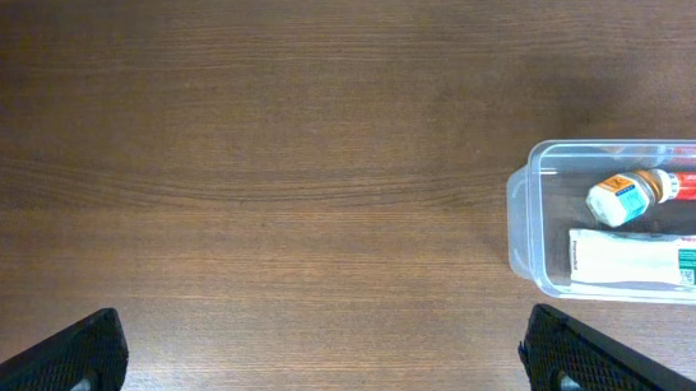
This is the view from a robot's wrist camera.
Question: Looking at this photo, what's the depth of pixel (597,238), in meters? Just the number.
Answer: 0.415

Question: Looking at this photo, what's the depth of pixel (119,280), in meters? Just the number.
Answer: 0.464

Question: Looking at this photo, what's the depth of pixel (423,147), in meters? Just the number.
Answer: 0.468

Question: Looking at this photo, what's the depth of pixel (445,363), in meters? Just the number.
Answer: 0.438

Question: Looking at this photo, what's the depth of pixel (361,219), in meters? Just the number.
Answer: 0.460

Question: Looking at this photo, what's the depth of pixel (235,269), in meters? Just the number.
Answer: 0.459

